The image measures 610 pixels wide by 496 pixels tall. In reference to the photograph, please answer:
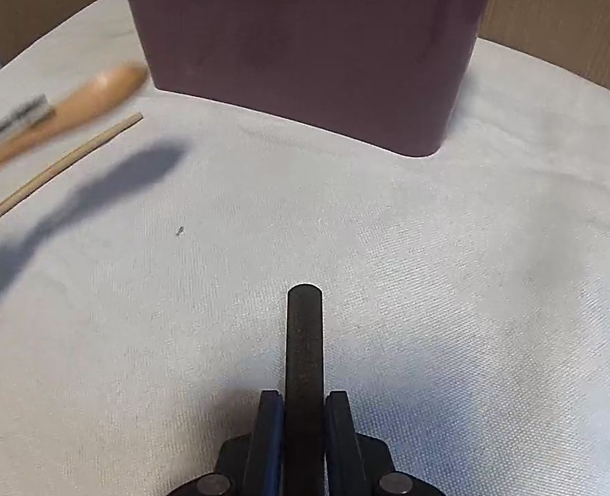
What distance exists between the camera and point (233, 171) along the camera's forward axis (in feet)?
0.613

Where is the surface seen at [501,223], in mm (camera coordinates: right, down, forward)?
(85, -12, 168)

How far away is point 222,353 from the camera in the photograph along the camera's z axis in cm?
13.4

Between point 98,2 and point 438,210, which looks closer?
point 438,210

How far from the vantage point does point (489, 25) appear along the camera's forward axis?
0.284m

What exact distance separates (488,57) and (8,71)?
408 mm

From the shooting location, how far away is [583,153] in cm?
19.9

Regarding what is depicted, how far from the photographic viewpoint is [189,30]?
0.617 feet

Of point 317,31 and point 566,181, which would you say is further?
point 566,181

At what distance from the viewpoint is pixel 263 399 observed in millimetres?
110

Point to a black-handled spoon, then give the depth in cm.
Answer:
(303, 365), 12.7 cm

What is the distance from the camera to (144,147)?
0.199 meters

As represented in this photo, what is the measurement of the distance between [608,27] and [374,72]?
9.51 inches

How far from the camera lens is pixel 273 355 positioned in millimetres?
134

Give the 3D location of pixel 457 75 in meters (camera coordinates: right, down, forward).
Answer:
(0.064, -0.075, 0.158)

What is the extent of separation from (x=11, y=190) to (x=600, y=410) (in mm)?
289

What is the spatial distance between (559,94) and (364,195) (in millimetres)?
190
